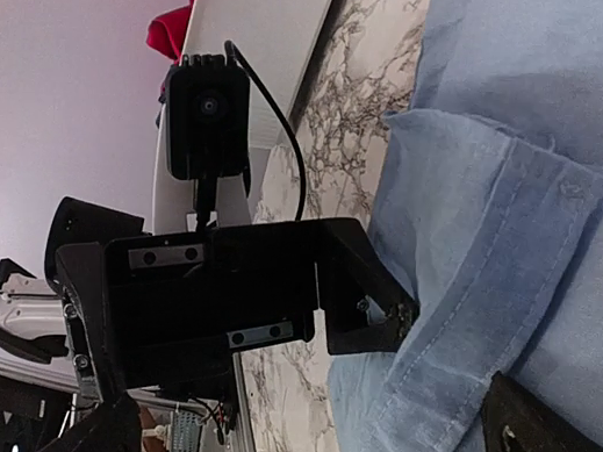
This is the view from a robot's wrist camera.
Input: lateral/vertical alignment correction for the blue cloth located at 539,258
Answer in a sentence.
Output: Lining up the fingers on the blue cloth located at 539,258 means moving them 5.9 cm right and 3.8 cm up.
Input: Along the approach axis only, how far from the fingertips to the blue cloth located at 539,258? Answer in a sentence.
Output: The blue cloth located at 539,258 lies ahead of the gripper tips, along the gripper axis, by 1.4 cm.
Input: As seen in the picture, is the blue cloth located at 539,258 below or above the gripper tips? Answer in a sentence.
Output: In the picture, the blue cloth located at 539,258 is above the gripper tips.
